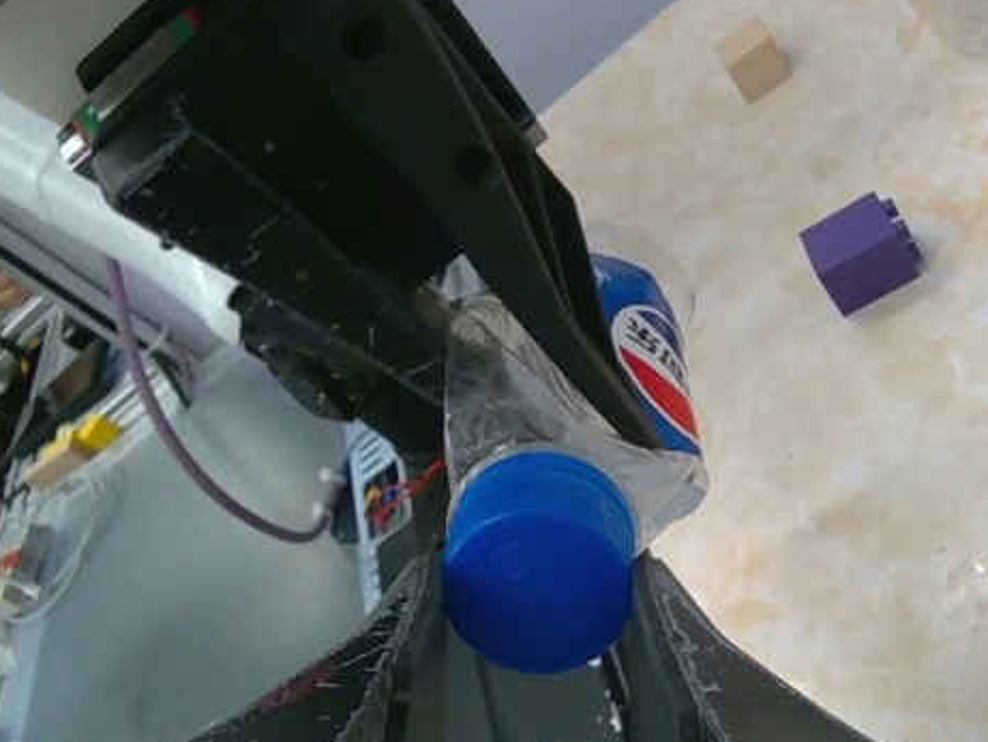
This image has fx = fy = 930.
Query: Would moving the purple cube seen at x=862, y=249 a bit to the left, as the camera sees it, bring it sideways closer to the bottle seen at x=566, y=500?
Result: Yes.
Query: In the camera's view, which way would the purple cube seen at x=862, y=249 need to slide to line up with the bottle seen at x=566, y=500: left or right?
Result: Left.
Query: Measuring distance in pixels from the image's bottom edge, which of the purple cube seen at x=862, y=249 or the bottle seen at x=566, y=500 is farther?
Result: The purple cube.
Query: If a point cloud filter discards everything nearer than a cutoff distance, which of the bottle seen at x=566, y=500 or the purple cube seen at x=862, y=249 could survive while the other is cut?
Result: The purple cube.
